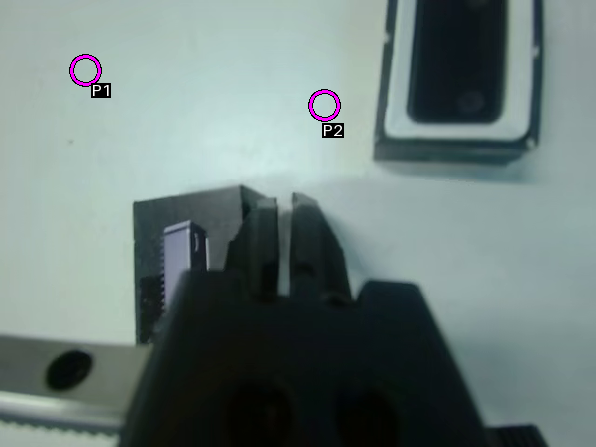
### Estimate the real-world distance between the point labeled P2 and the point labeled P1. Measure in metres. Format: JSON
{"estimate_m": 0.169}

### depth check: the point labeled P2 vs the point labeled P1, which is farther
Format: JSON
{"estimate": "point labeled P1"}

